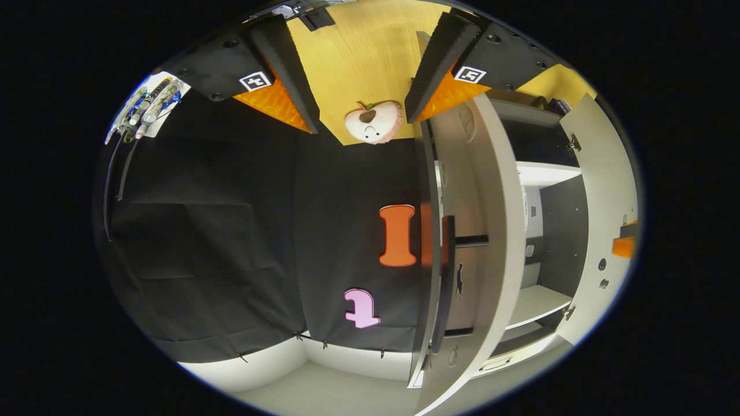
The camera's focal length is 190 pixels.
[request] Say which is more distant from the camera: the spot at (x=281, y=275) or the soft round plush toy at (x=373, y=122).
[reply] spot at (x=281, y=275)
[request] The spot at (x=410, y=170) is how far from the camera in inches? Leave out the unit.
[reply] 31.9
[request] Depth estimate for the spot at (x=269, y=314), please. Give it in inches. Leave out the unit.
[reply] 27.2
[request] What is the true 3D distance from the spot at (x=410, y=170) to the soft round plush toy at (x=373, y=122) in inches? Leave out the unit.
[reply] 13.0
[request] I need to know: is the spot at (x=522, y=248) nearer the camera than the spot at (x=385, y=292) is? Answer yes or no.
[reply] yes
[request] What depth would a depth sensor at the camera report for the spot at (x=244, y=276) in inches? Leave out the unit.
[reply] 25.3
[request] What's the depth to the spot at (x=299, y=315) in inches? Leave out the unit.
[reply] 33.3
